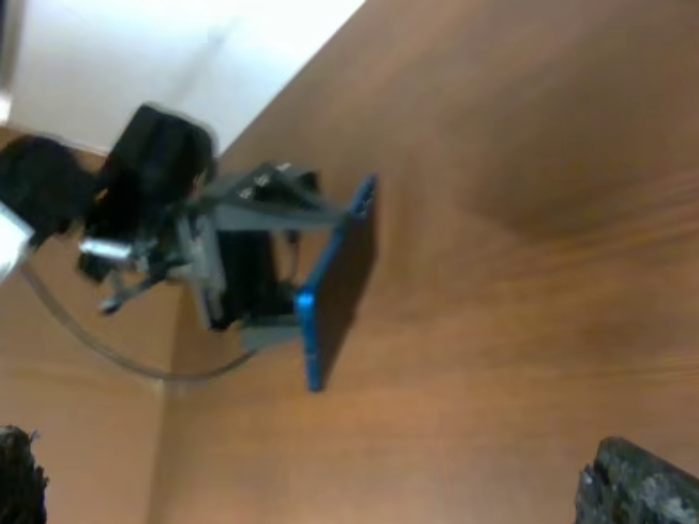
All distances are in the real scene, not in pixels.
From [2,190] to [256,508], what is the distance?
439 mm

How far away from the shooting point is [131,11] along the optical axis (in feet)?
2.429

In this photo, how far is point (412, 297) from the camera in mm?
496

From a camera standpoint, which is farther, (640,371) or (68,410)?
(68,410)

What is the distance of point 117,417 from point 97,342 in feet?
0.429

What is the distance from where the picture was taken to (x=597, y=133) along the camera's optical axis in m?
0.374

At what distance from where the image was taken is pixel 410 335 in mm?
485

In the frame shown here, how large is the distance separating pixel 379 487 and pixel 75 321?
694 mm

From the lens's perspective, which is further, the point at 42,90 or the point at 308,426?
the point at 42,90

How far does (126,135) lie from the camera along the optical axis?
1.420 feet

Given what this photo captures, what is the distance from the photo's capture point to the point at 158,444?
0.974 metres

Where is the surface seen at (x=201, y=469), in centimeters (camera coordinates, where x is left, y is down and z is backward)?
(20.5, 28.5, -79.2)

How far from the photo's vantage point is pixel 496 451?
1.268ft

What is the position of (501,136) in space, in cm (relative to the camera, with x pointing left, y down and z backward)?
(-11.5, -9.5, -44.7)

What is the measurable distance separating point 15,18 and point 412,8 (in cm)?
54.8

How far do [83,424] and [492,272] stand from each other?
777mm

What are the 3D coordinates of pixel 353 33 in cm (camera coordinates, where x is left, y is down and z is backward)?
(-0.4, -28.0, -70.5)

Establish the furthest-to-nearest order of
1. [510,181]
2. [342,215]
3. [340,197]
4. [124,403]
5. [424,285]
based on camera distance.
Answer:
[124,403] > [340,197] > [424,285] > [510,181] > [342,215]

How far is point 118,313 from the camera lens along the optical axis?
100.3 cm

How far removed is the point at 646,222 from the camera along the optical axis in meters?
0.334

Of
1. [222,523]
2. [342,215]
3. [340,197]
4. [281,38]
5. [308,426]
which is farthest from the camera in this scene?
[281,38]

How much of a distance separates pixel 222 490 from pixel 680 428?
572 millimetres

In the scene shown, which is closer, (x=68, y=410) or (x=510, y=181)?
(x=510, y=181)
